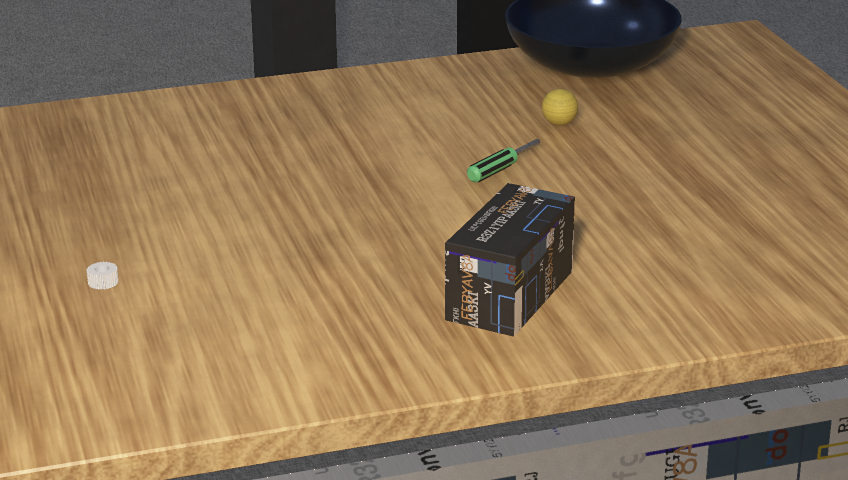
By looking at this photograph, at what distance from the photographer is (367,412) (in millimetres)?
1469

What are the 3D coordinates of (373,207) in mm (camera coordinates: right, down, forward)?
(-48, -31, 1792)

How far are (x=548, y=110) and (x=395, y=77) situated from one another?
216 millimetres

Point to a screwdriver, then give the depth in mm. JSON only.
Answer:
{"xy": [497, 162], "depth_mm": 1847}

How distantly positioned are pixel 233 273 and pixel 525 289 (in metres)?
0.27

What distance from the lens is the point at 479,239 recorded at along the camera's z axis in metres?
1.57

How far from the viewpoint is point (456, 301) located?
1583mm

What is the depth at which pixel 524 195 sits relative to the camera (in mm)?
1640

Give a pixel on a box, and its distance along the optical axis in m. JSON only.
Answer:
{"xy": [509, 259], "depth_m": 1.541}

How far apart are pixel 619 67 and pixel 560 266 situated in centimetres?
45.0

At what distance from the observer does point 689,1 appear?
4.84m

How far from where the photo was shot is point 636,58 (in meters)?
2.02

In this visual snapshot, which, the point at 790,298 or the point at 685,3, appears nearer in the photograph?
the point at 790,298

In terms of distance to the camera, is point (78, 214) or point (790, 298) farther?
point (78, 214)

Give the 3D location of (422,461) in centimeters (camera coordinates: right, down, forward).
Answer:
(-0.1, 12.8, 109.1)

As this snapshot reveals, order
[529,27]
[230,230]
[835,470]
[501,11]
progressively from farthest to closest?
[501,11] > [529,27] > [230,230] > [835,470]

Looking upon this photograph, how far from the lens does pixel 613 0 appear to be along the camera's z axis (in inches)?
85.47

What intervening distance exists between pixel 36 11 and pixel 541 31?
9.528 ft

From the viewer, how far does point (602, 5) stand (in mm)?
2174
